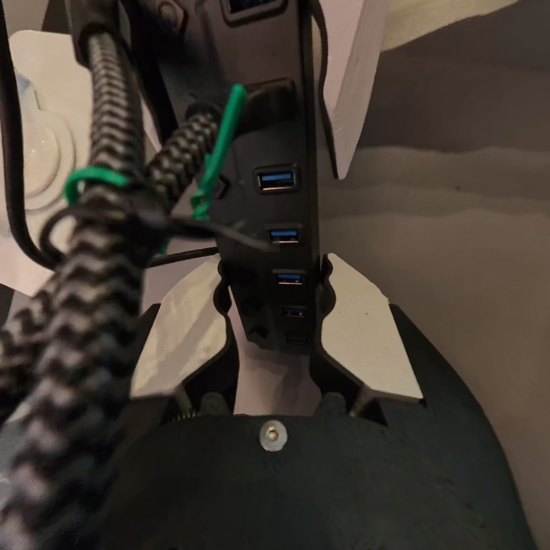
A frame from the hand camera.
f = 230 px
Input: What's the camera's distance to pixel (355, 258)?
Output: Around 15.4 cm.
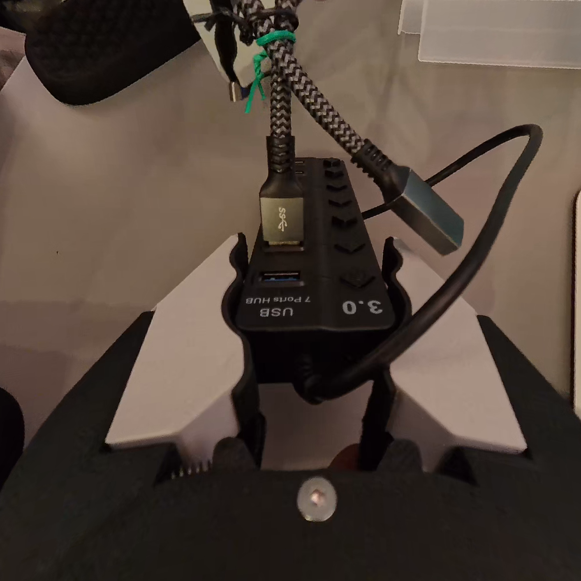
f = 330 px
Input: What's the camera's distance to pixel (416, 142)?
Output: Around 23.3 cm.
